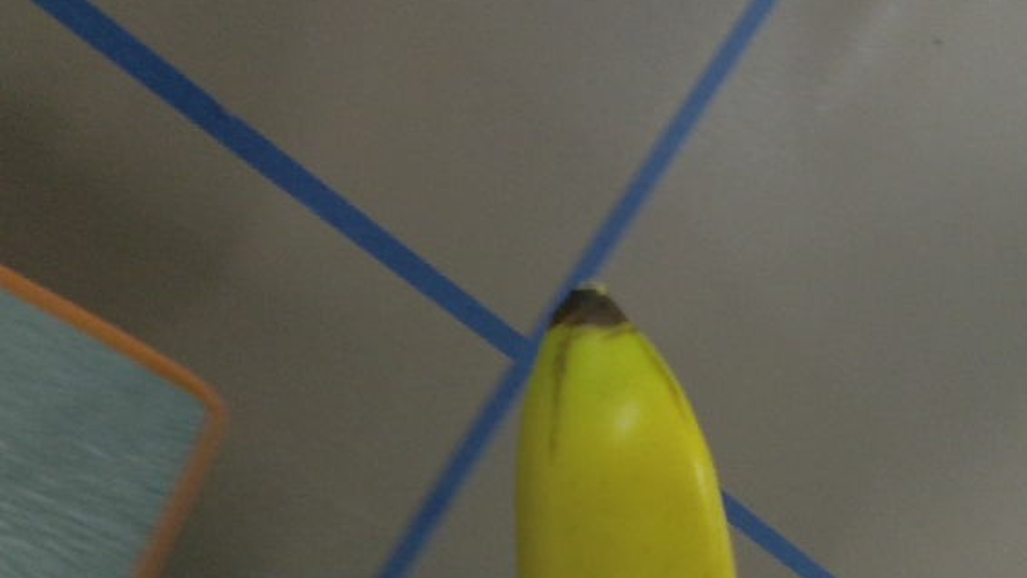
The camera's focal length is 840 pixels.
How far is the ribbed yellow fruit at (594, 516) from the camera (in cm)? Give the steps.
Physical size ≈ 3.2 cm
Opposite edges: (519, 525), (721, 501)
Size in the image = √((721 - 519)² + (525 - 501)²) = 203 px
Distance from the camera = focal length × physical size / size in the image = 840 × 3.2 / 203 = 13.2 cm
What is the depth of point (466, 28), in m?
0.289
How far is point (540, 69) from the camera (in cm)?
30.1
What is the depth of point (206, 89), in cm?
25.9
